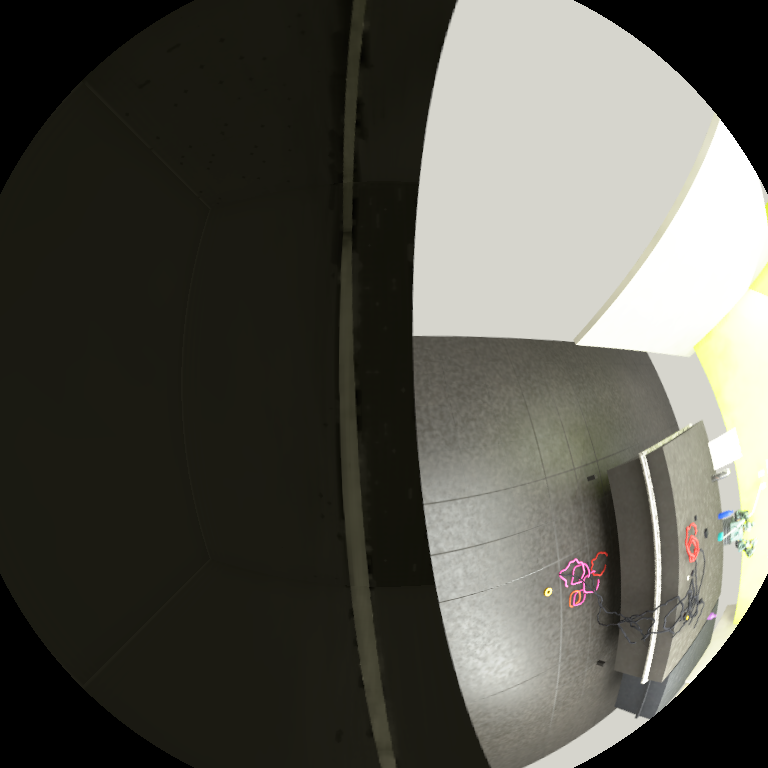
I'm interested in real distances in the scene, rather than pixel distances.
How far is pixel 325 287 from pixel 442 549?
2.10m

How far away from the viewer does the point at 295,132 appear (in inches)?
5.85

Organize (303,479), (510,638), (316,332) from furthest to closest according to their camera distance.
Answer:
(510,638)
(316,332)
(303,479)

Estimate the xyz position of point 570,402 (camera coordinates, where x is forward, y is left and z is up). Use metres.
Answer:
(2.586, -2.284, -0.227)

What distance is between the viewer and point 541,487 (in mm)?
2070

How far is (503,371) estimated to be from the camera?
2702 mm

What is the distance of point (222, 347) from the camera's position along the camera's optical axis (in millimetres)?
92

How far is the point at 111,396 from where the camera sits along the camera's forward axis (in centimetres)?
3.4

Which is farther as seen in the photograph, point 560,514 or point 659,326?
point 560,514

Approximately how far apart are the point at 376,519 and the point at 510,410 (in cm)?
274.2

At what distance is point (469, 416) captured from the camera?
2.40m

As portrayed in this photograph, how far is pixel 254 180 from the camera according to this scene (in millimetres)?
99

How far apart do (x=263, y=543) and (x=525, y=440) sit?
8.879ft

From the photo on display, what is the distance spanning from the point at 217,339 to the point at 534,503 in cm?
268.7

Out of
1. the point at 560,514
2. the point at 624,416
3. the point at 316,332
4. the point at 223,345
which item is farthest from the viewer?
the point at 624,416

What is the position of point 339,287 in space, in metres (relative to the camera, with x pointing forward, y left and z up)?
(1.144, 0.209, 0.453)

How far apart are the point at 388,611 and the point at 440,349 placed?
2819mm

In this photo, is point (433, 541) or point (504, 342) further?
point (504, 342)

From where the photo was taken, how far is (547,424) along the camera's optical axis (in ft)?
7.93

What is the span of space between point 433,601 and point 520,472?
263.3 centimetres

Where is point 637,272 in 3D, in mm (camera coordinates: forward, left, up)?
(895, -1506, 662)

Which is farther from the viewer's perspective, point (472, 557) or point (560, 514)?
point (560, 514)

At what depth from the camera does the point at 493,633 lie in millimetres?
1355
